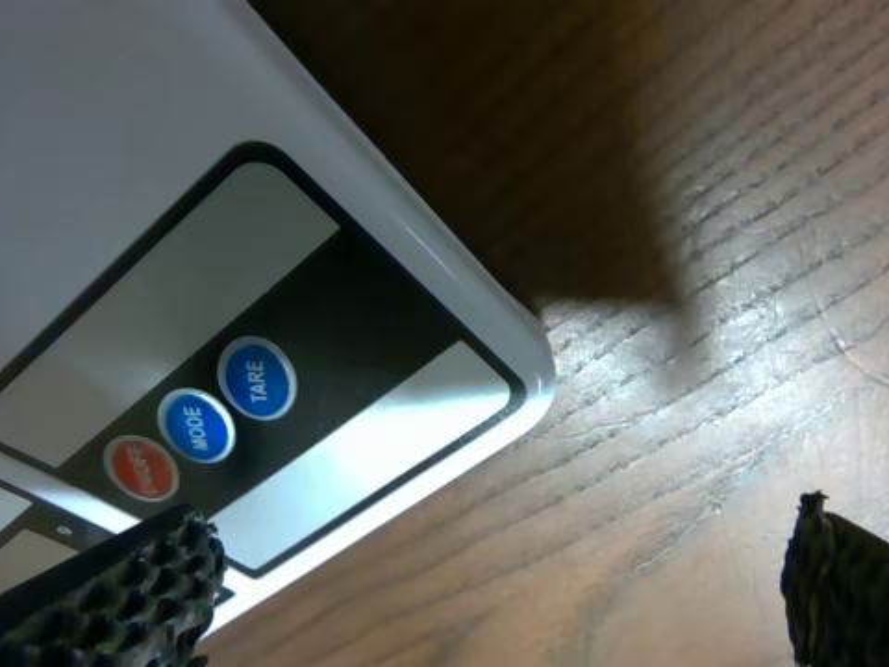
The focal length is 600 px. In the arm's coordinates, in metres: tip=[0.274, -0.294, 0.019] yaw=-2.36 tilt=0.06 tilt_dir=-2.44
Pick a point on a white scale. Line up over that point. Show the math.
White scale: at (217, 334)
Spot straight below the gripper: (497, 441)
Gap right in the image ≈ -0.040 m
Gap up in the image ≈ 0.035 m
Image right, in the arm's axes = (cos(yaw), sin(yaw)) = (cos(-2.36), sin(-2.36)) = (-0.710, -0.704)
Image up, in the arm's axes = (-sin(yaw), cos(yaw)) = (0.704, -0.710)
Move = gap right × image right + gap up × image up = -0.040 × (-0.710, -0.704) + 0.035 × (0.704, -0.710) = (0.053, 0.003) m
Target = tip + move = (0.274, -0.294) + (0.053, 0.003) = (0.327, -0.291) m
Length of the move = √(0.053² + 0.003²) = 0.053 m
Lined up before the move (within 0.02 m)? 0.053 ≥ 0.02, so no
